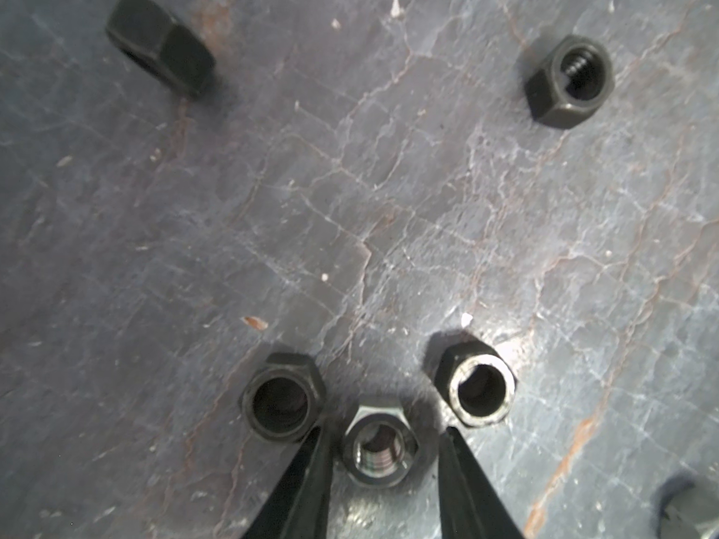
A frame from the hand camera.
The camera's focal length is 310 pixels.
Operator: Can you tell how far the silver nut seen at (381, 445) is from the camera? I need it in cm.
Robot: 10 cm, roughly.
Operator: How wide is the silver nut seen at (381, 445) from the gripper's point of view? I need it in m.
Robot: I'd estimate 0.02 m.
